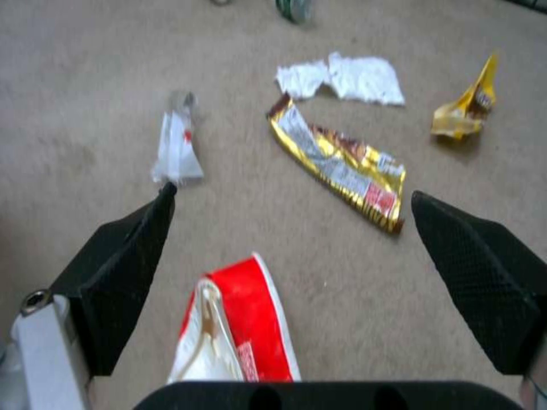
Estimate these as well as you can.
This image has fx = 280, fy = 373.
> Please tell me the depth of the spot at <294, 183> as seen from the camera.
Approx. 32.6 cm
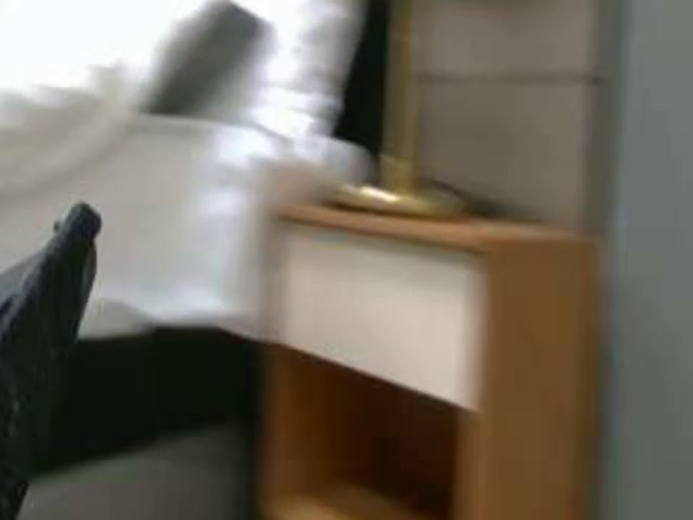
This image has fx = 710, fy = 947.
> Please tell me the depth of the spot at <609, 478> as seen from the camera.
Approx. 112.5 cm
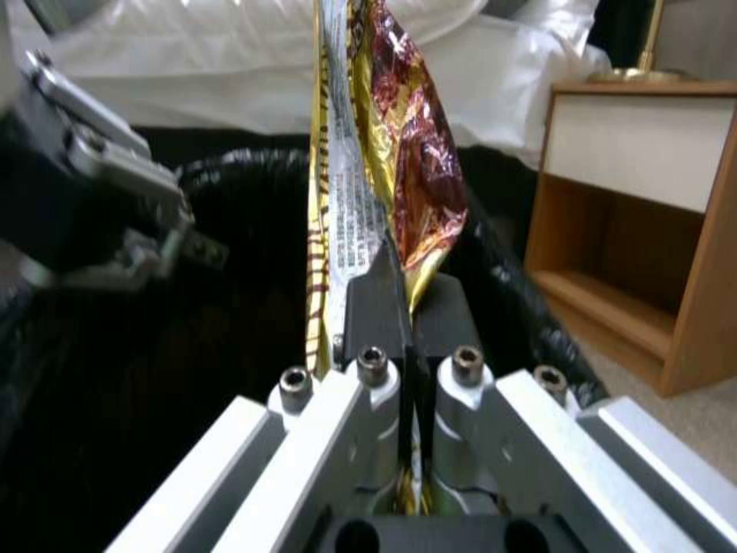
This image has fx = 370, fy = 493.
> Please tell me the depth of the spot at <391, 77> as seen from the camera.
Approx. 13.7 cm
